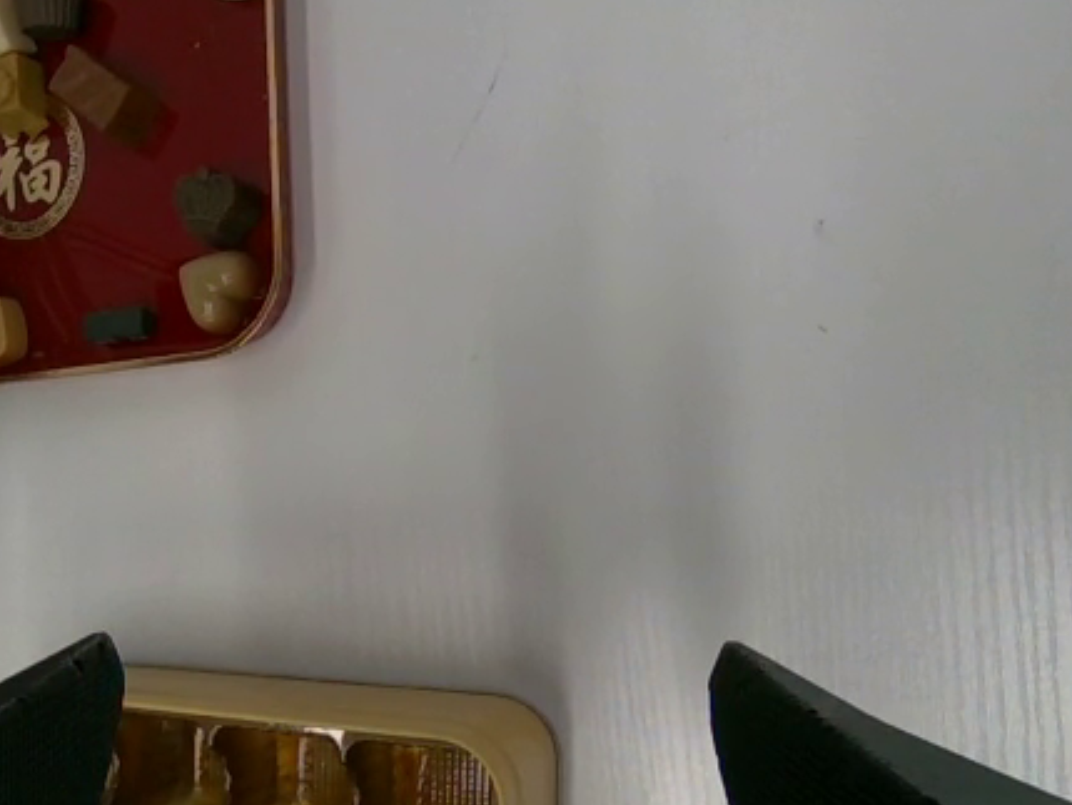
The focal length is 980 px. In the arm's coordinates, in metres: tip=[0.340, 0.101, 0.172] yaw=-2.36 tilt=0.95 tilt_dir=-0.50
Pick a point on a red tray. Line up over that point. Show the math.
Red tray: at (208, 53)
Spot straight below the gripper: (615, 614)
Error right in the image ≈ -0.139 m
Error up in the image ≈ 0.193 m
Image right, in the arm's axes = (cos(yaw), sin(yaw)) = (cos(-2.36), sin(-2.36)) = (-0.710, -0.704)
Image up, in the arm's axes = (-sin(yaw), cos(yaw)) = (0.704, -0.710)
Move = error right × image right + error up × image up = -0.139 × (-0.710, -0.704) + 0.193 × (0.704, -0.710) = (0.235, -0.039) m
Target = tip + move = (0.340, 0.101) + (0.235, -0.039) = (0.575, 0.062) m
Length of the move = √(0.235² + (-0.039)²) = 0.238 m
Already lined up (within 0.02 m)? 0.238 ≥ 0.02, so no
